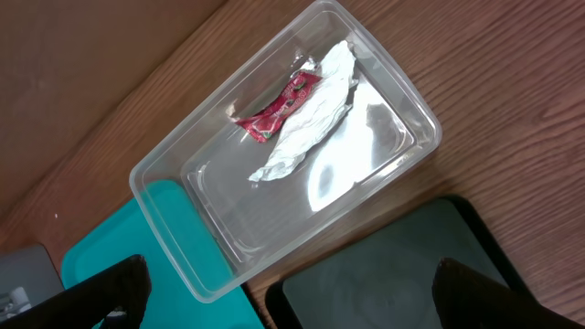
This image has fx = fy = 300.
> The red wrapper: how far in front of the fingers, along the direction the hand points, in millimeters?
302
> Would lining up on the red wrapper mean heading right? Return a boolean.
False
